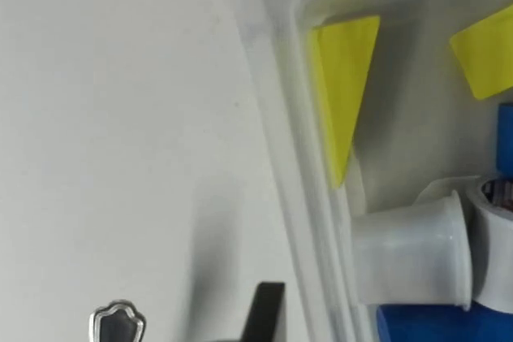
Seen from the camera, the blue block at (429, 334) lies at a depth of 25.6 centimetres.
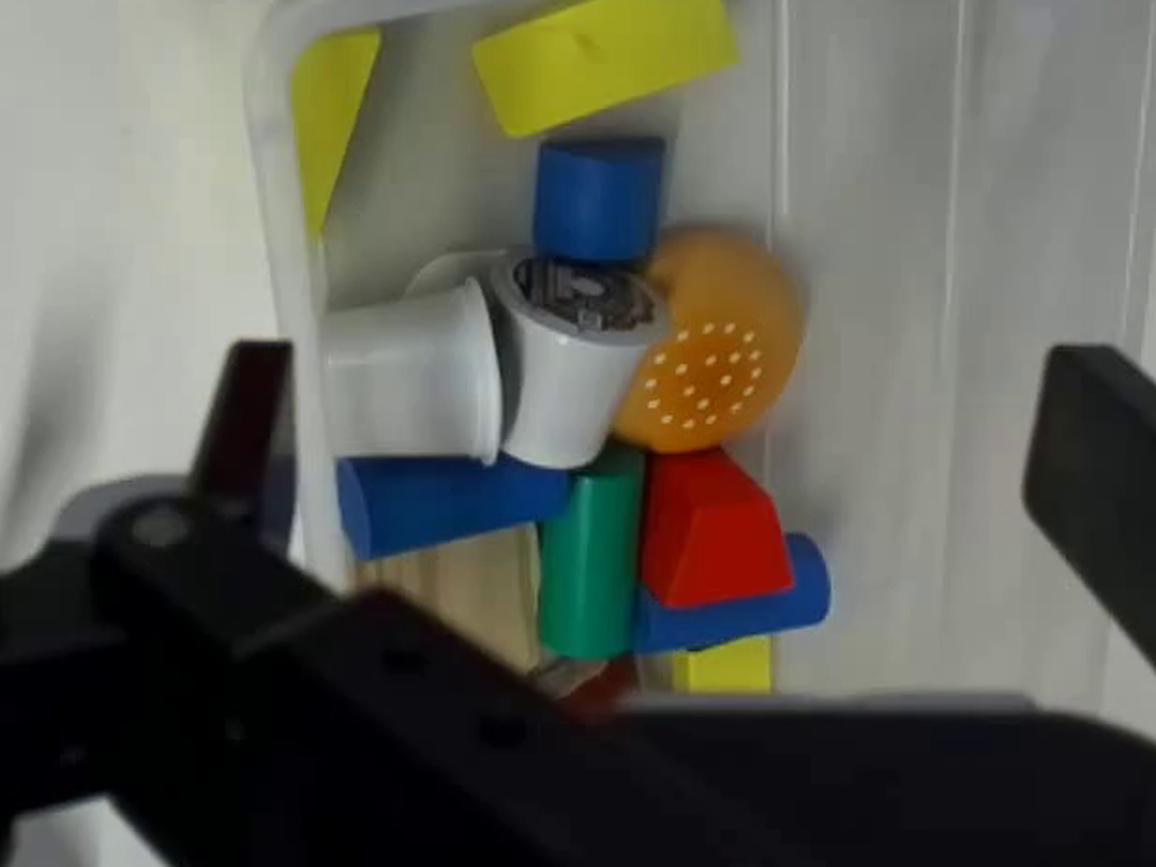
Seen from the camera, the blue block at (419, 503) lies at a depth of 37.2 centimetres.
